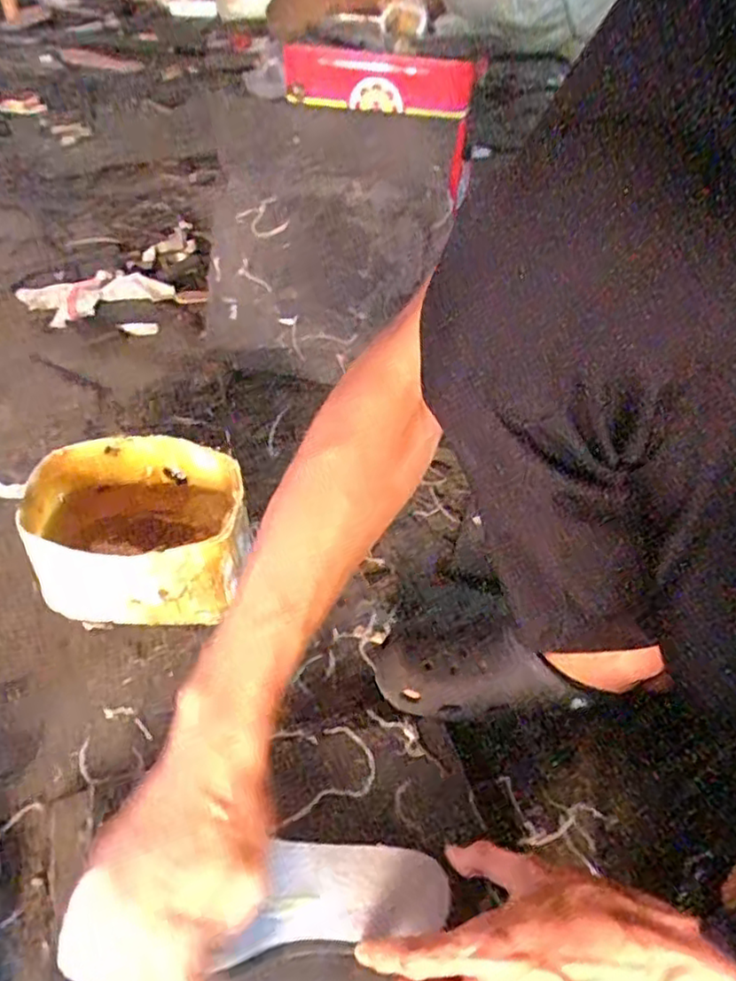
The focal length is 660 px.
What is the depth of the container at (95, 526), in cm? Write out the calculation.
Edge pixels: (16, 530), (251, 530)
Physical span: about 21.9 cm
Apparent span = 251 - 16 = 235 px
Depth = focal length * physical span / apparent span = 660 * 21.9 / 235 = 61.5 cm
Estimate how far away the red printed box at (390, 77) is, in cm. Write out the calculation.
Edge pixels: (283, 71), (472, 91)
Physical span: about 24.4 cm
Apparent span = sqrt((472 - 283)^2 + (91 - 71)^2) = 190 px
Depth = focal length * physical span / apparent span = 660 * 24.4 / 190 = 84.8 cm
